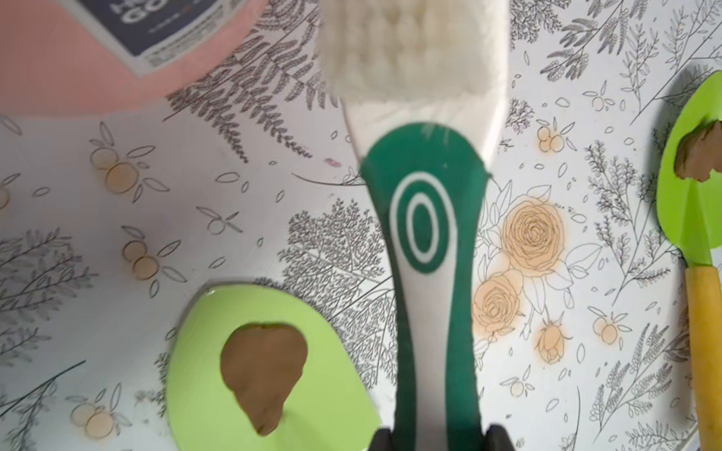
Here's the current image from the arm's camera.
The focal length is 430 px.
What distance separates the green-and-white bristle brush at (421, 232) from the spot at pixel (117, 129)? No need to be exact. About 17 centimeters, straight-line.
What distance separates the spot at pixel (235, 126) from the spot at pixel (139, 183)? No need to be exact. About 5 centimeters, straight-line.
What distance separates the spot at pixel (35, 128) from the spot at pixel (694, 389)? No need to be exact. About 35 centimeters, straight-line.
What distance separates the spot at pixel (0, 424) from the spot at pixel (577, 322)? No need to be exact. About 26 centimeters, straight-line.
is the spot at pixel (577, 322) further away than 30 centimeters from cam No
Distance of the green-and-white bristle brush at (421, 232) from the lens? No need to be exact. Depth: 8 centimeters.
